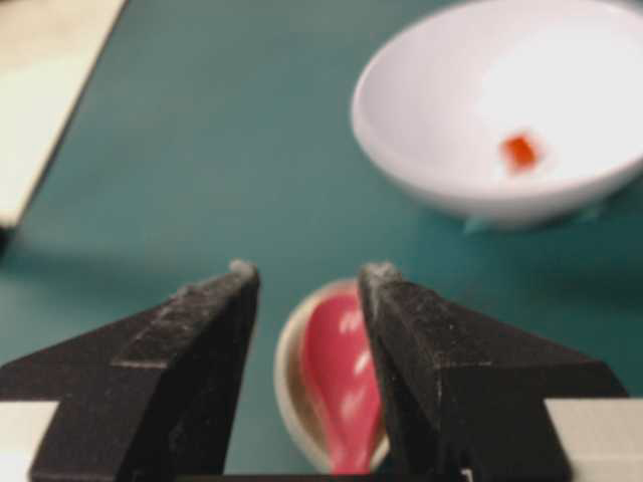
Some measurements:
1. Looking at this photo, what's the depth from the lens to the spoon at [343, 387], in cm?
26.1 cm.
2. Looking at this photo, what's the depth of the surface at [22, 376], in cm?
9.1 cm.
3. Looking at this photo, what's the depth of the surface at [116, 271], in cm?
39.7 cm.
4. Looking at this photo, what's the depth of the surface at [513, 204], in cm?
27.5 cm.
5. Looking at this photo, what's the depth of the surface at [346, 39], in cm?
51.1 cm.
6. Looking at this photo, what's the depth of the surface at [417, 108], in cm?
36.4 cm.
